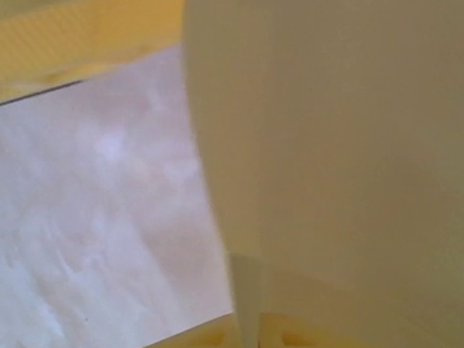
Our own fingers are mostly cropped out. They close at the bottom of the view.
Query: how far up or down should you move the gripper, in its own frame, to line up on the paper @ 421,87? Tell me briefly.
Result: Move the gripper 1.5 inches up.
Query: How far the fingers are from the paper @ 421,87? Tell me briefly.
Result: 2.3 inches away.
